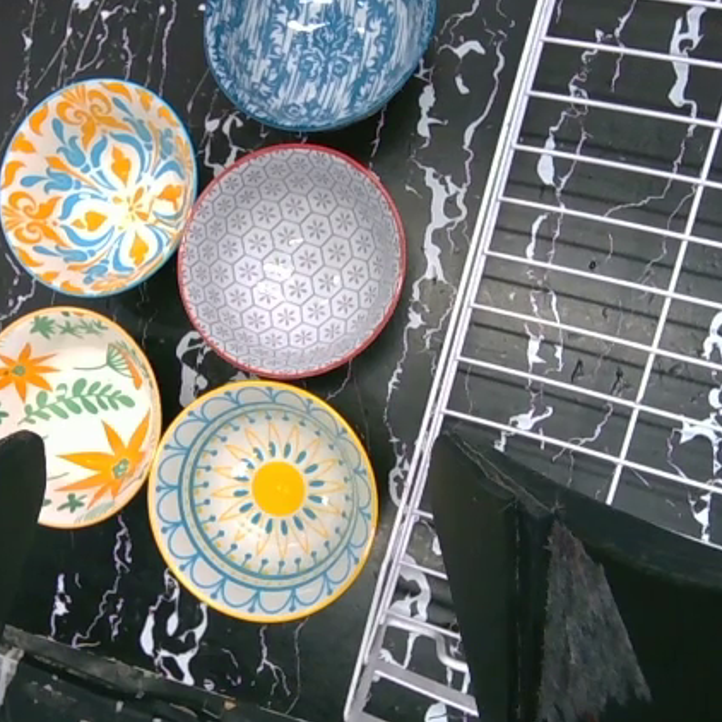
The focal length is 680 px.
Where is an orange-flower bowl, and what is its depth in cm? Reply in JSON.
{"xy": [76, 406], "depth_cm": 42.1}
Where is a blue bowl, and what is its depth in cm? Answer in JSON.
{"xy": [315, 29], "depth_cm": 38.2}
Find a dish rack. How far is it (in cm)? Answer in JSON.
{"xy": [632, 295], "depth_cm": 34.9}
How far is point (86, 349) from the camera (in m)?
0.408
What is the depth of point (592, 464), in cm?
35.3
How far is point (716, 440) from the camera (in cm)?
33.8
